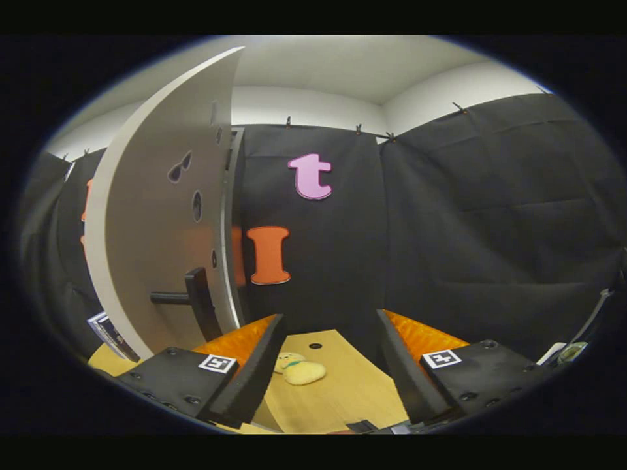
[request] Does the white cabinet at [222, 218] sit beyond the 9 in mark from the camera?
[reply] yep
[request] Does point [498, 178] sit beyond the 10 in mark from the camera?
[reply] yep
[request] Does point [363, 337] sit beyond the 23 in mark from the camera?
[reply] yep
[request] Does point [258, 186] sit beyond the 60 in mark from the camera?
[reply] nope
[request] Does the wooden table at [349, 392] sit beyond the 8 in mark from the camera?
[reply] yep
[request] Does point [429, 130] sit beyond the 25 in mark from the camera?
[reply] yep
